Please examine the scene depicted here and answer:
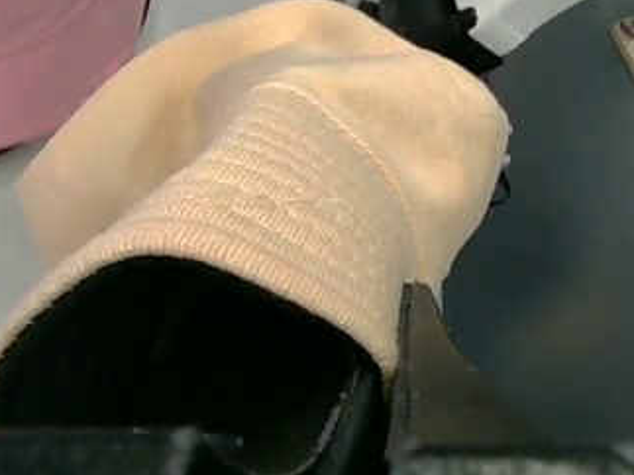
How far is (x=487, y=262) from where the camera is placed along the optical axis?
0.612m

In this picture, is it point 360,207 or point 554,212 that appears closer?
point 360,207

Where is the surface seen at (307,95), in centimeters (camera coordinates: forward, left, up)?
(14.5, 0.1, 2.7)

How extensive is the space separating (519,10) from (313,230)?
1.322 ft

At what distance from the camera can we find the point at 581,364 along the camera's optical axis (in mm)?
608

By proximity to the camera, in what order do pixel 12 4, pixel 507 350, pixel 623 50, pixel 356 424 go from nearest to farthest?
pixel 356 424 < pixel 12 4 < pixel 507 350 < pixel 623 50

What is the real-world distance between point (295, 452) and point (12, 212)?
1.550 ft

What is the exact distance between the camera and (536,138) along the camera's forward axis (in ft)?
2.224

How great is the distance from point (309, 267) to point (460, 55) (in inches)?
16.50

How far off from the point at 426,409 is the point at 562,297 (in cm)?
57.4

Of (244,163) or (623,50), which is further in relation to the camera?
(623,50)

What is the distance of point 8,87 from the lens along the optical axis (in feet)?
1.420

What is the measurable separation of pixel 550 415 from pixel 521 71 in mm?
317

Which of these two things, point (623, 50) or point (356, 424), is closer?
point (356, 424)

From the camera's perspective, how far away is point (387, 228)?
0.134 meters

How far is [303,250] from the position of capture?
0.110 meters

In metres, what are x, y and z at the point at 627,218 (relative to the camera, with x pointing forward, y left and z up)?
(0.682, -0.286, 0.017)

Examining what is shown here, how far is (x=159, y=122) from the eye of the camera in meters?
0.189

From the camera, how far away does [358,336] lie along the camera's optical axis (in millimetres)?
108

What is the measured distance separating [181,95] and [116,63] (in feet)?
1.027

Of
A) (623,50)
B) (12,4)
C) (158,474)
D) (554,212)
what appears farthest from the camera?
(623,50)

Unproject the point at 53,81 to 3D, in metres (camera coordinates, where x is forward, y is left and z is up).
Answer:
(0.447, 0.144, 0.087)

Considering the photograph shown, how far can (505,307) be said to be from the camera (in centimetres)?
60.2
